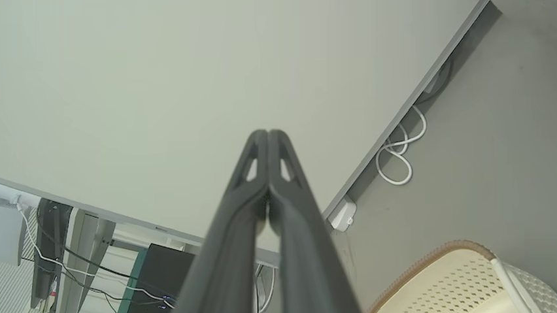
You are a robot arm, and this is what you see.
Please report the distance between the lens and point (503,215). Depth: 55 centimetres.
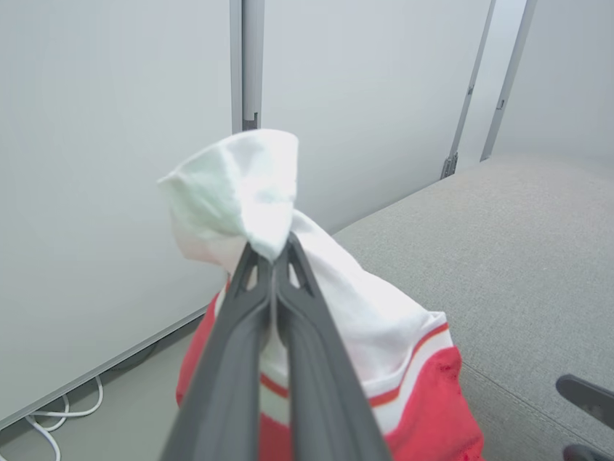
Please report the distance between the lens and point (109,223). Depth: 57 centimetres.
